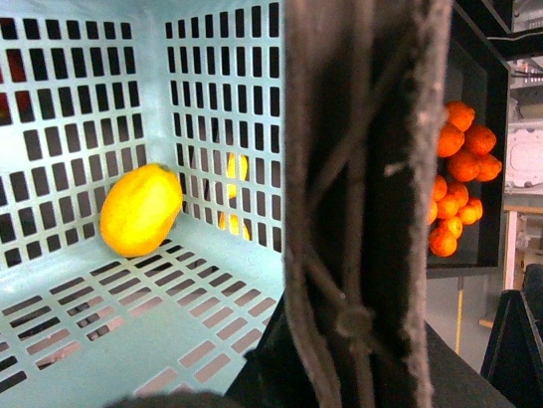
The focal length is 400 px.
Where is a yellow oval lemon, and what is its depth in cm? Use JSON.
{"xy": [141, 210], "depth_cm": 30.5}
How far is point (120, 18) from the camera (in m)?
0.301
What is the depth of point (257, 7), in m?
0.257
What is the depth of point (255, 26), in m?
0.262
